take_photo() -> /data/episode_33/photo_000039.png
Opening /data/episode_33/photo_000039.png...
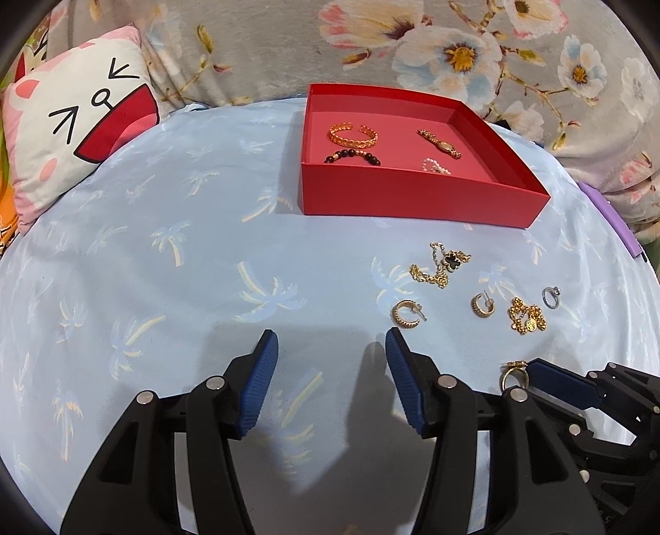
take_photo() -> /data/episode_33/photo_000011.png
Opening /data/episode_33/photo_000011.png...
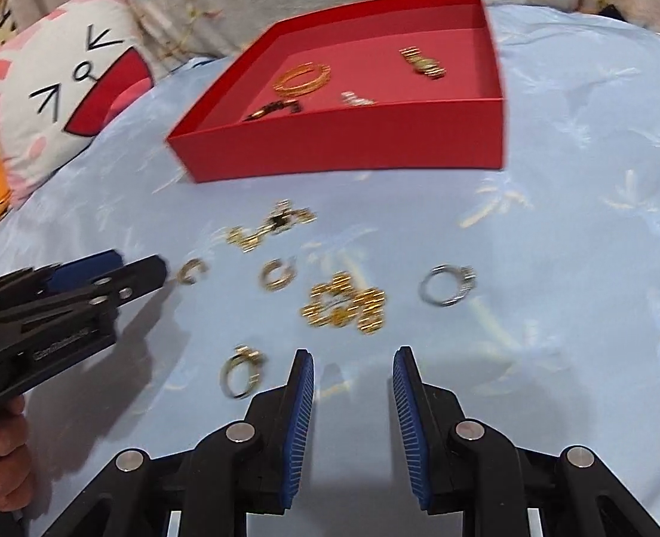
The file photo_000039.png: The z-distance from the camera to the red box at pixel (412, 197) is 18.5 cm.
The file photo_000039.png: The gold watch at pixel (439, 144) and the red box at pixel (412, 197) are 16.7 cm apart.
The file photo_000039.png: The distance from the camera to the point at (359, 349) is 12.9 cm.
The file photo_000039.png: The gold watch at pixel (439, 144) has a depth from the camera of 28.4 cm.
